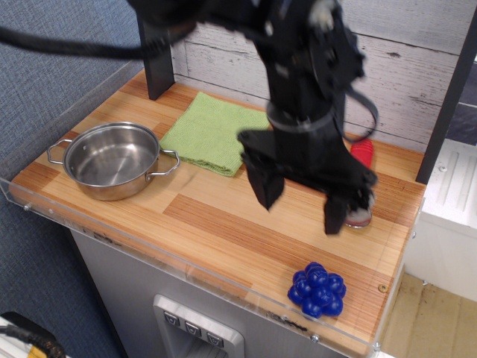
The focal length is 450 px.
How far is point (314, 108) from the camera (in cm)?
25.5
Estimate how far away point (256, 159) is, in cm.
32.5
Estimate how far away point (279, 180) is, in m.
0.355
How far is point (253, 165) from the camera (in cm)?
32.3
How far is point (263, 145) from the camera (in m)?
0.314
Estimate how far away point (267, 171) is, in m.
0.329
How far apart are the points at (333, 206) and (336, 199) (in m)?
0.008
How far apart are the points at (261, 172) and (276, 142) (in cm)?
3.9
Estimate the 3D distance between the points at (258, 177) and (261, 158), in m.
0.014
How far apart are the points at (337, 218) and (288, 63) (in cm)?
11.8
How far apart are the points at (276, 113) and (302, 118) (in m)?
0.019
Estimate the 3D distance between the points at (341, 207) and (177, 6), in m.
0.187
